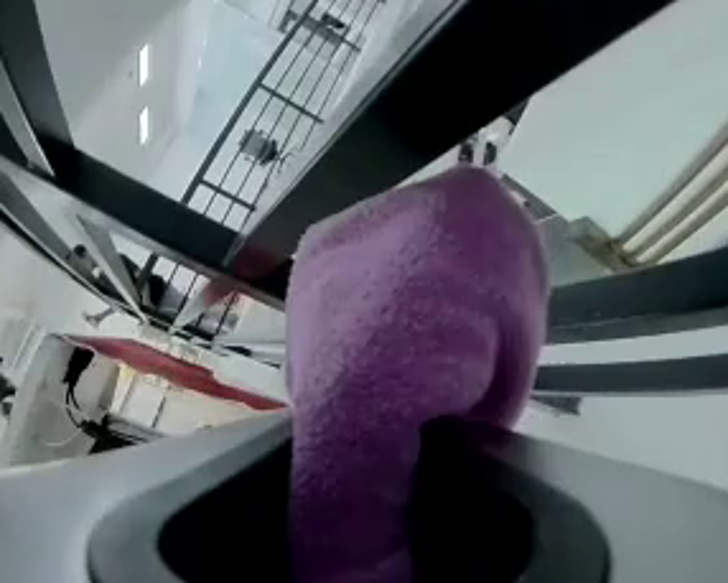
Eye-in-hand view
Relative to the camera, point 199,54 sits at a depth of 18 ft.
A string stretched from point 103,182 to point 540,110 would measure 7 ft.
The depth of point 103,182 is 1 ft.
The camera is separated from point 133,202 by 1 ft.
